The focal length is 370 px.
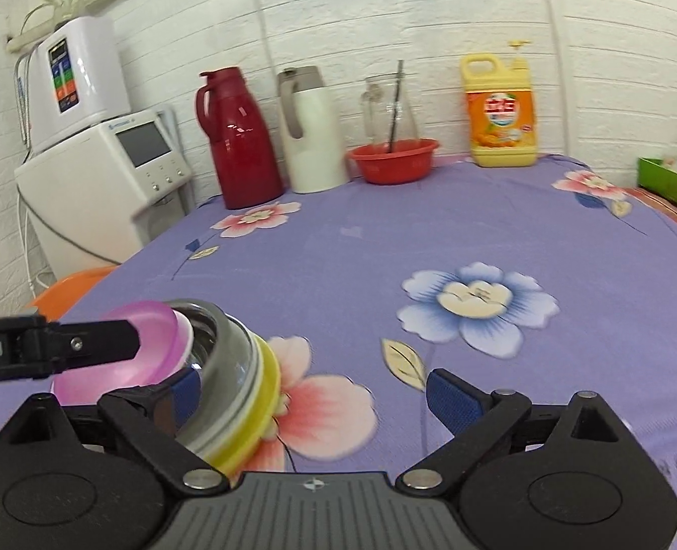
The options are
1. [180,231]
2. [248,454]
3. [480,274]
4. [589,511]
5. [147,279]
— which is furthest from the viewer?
[180,231]

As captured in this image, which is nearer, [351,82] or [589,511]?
[589,511]

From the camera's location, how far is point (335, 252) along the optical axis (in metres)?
0.458

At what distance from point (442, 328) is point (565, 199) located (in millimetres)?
356

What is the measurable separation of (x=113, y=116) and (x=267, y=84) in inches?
14.92

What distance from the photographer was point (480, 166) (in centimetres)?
72.9

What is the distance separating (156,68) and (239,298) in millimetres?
789

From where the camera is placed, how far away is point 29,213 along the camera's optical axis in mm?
780

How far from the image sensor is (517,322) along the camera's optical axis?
0.907ft

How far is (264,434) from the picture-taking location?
226 mm

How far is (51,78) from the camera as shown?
61.5 cm

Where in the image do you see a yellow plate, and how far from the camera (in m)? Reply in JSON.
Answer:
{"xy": [261, 403], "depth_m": 0.218}

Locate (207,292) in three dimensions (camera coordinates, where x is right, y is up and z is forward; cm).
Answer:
(-15.3, -2.0, 42.4)

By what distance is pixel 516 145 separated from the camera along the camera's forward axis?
2.197 ft

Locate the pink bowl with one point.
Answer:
[157, 346]

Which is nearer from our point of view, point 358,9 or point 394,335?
point 394,335

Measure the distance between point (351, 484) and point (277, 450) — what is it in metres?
0.178

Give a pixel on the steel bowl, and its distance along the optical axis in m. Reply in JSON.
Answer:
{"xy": [220, 353], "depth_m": 0.215}

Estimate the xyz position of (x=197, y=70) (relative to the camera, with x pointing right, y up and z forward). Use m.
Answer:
(-0.347, 0.517, 0.796)

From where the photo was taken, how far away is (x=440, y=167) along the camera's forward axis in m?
0.762
